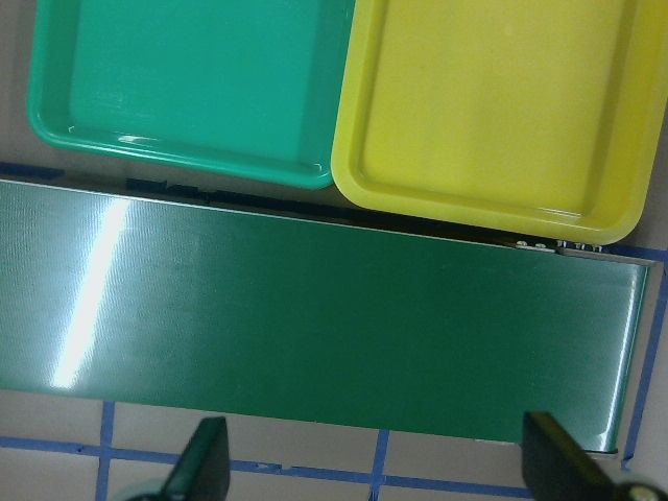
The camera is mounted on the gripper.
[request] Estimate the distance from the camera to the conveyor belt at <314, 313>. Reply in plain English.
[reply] Looking through the camera, the conveyor belt at <314, 313> is about 35.7cm away.
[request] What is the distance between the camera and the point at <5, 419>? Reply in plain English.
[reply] Along the camera's viewing axis, the point at <5, 419> is 42.2cm out.
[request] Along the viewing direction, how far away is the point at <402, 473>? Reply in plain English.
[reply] The point at <402, 473> sits 44.6cm from the camera.
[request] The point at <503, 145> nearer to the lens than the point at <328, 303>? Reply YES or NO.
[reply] NO
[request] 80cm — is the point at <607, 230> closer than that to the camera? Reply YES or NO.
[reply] YES
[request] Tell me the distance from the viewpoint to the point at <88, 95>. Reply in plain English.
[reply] The z-distance from the camera to the point at <88, 95> is 39.2cm.
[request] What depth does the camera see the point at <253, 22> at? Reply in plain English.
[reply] Along the camera's viewing axis, the point at <253, 22> is 39.3cm out.
